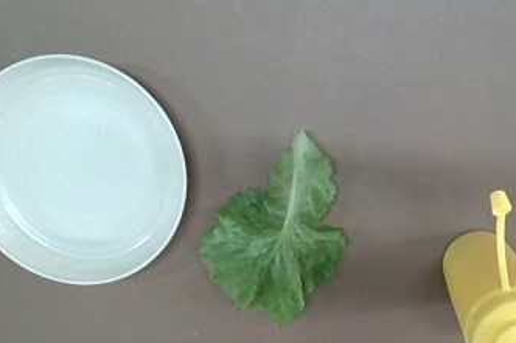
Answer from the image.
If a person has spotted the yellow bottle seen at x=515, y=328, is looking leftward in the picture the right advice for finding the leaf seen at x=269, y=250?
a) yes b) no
a) yes
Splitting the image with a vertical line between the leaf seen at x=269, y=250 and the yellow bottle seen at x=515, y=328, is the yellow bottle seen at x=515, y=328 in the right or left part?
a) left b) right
b) right
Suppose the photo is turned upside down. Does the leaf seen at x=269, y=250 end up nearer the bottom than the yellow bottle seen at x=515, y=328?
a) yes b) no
a) yes
